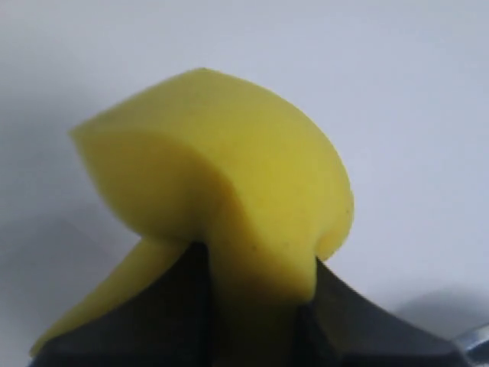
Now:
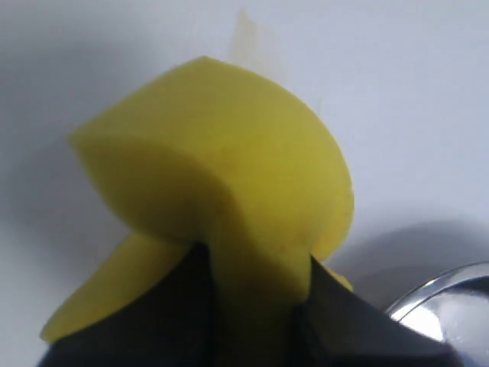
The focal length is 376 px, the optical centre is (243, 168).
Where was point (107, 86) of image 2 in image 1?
[99, 220]
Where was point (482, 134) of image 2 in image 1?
[443, 199]
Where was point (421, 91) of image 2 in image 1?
[376, 172]
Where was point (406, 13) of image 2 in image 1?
[345, 112]
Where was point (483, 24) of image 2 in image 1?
[413, 108]
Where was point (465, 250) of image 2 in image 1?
[464, 311]
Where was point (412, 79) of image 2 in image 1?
[365, 163]
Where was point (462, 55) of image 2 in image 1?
[403, 136]
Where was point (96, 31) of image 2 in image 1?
[86, 176]
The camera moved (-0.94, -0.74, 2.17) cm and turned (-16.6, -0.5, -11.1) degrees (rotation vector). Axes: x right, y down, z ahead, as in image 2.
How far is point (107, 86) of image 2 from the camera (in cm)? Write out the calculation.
In image 1: (99, 220)
Lens distortion: small
With the camera's turn undone = (99, 220) rotated by (16.6, 0.5, 11.1) degrees = (104, 82)
Disparity in y = 82 - 86 = -4 px, too small to triangulate
Estimated depth ~ 19.3 cm
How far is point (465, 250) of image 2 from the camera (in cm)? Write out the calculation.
In image 1: (464, 311)
Lens distortion: small
With the camera's turn undone = (464, 311) rotated by (16.6, 0.5, 11.1) degrees = (432, 233)
Disparity in x = 432 - 465 = -33 px
Pixels from centre = 432 - 243 = 189 px
Depth = (focal length * move right - pixels from centre * move ahead) / disparity = (376 * (-0.94) - 189 * 2.17) / (-33) = (-353.44 - 410.13) / (-33) = -763.57 / (-33) = 23.1 cm
